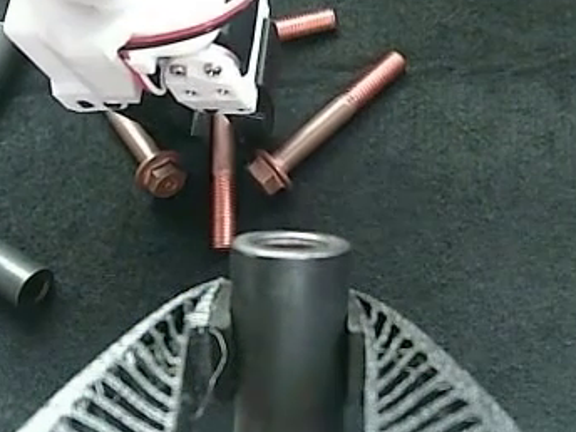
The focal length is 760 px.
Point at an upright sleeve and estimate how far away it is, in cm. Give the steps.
Location: (288, 387)
Edge pixels: (235, 355), (347, 355)
Span in pixels = 347 - 235 = 112 px
Actual span: about 1.8 cm
Distance = focal length * actual span / span in pixels = 760 * 1.8 / 112 = 12.2 cm
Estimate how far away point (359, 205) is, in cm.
29.4
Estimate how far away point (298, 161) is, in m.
0.299
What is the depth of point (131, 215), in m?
0.315
